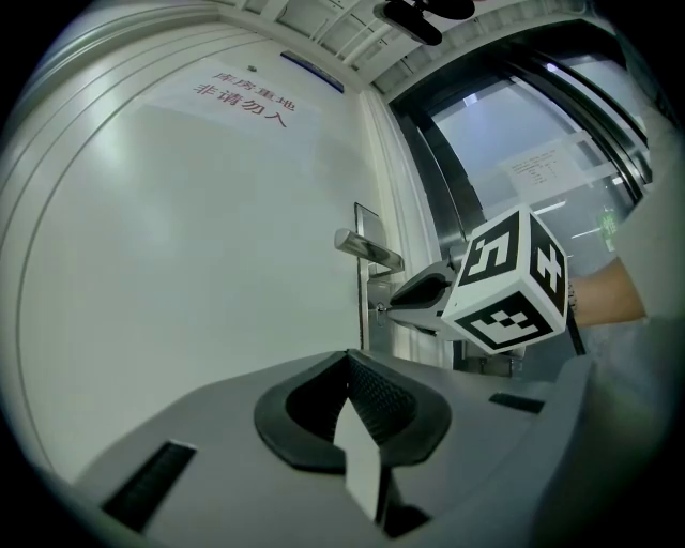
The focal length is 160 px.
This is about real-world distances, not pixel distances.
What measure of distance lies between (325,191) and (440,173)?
0.652 metres

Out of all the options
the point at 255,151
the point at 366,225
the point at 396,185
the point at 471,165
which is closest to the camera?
the point at 255,151

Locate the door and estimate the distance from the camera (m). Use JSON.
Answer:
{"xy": [193, 268], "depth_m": 0.114}

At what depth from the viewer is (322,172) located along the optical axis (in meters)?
0.253

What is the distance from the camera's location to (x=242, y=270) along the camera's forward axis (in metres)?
0.146

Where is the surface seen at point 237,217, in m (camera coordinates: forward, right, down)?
(0.151, -0.115, -0.060)

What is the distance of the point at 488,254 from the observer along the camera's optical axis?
0.292 feet

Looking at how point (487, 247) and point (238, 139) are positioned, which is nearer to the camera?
point (487, 247)

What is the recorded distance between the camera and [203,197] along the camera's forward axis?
0.416 feet

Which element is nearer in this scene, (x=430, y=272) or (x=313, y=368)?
(x=313, y=368)

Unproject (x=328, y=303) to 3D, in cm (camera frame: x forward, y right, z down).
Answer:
(20.7, -2.1, 3.9)

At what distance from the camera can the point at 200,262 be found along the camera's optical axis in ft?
0.393

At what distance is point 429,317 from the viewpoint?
0.153 metres

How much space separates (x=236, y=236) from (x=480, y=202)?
0.794 m

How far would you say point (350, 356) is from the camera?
0.324ft

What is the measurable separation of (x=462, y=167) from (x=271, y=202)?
0.840 metres

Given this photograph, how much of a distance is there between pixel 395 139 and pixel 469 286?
0.604m

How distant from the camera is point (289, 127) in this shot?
221 millimetres
